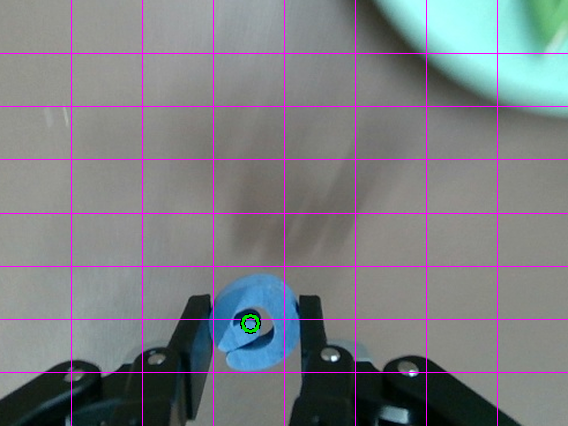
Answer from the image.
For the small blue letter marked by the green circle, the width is 3.1 cm.
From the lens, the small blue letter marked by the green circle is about 14.9 cm away.
